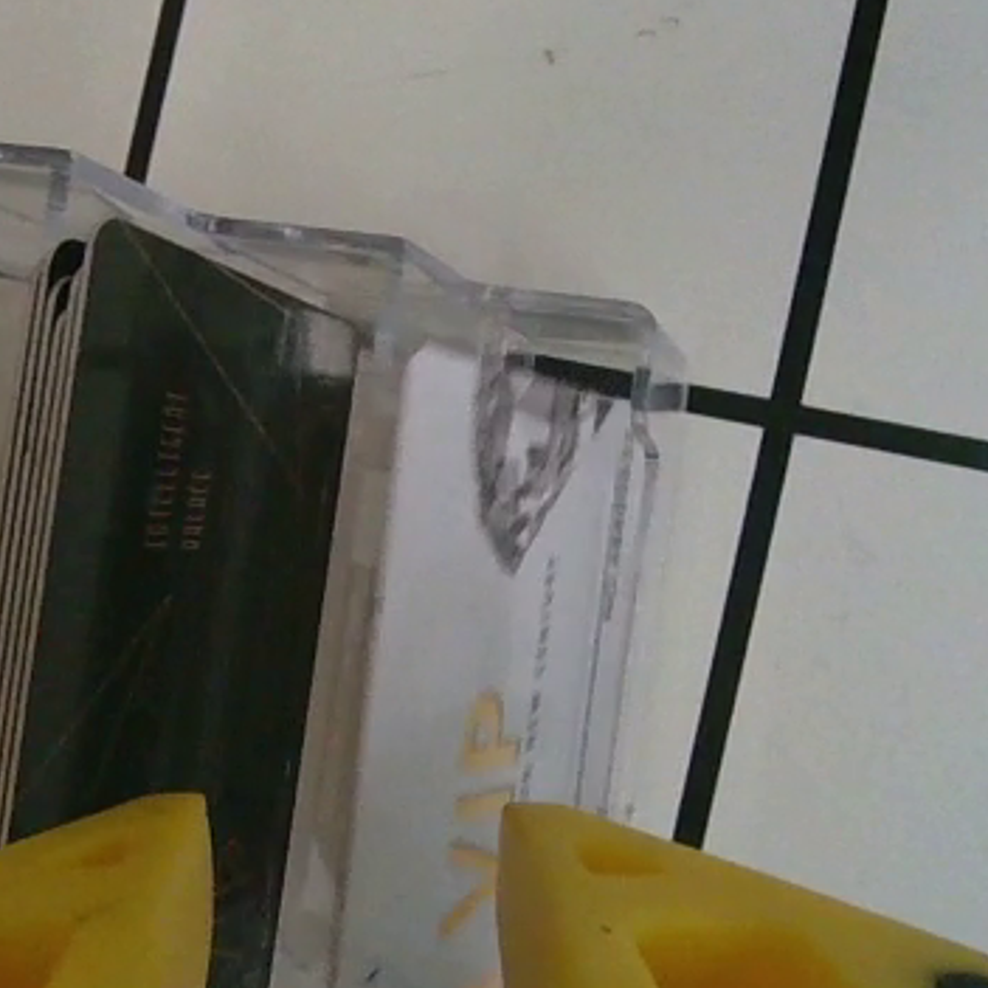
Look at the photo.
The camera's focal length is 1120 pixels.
(1) Pulling the dark card at (187, 586) to centre it in the picture: is the trailing edge its left or right side?
Solution: left
(2) If a robot misplaced the pale card marked VIP at (496, 615) onto the dark card at (187, 586)'s location, which direction in the image fixes it, right or left?
Solution: right
